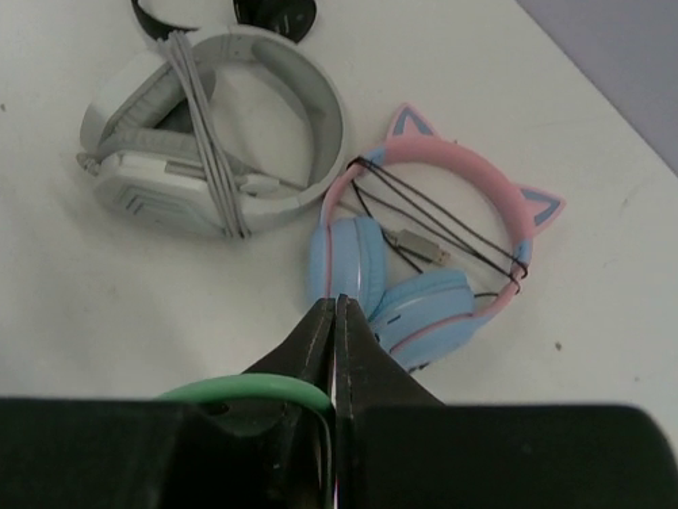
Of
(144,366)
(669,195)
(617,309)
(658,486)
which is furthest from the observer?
(669,195)

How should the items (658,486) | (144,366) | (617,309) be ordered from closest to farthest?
(658,486) → (144,366) → (617,309)

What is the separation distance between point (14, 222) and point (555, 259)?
0.468 m

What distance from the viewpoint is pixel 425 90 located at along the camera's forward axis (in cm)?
51.5

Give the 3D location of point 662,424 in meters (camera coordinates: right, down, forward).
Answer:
(0.275, 0.145, 0.438)

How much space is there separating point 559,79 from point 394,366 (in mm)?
527

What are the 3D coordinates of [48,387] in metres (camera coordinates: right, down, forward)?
(-0.222, 0.102, 0.411)

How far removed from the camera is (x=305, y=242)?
461 millimetres

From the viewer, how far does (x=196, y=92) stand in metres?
0.389

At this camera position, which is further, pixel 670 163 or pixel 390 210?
pixel 670 163

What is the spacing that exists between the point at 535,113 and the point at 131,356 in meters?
0.431

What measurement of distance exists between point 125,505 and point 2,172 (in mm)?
515

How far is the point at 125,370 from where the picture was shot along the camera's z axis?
0.419m

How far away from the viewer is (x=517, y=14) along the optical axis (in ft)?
1.807

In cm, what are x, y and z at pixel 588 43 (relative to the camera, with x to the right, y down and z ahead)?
(24.9, -21.0, 51.5)

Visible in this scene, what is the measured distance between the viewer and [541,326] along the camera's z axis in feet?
1.493

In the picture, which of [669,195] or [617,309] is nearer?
[617,309]

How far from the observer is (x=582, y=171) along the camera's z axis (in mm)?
502

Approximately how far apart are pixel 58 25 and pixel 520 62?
452 millimetres

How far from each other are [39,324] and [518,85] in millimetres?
485

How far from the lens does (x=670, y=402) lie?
0.444m

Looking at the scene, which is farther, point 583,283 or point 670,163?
point 670,163

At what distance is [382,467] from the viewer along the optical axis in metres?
0.031
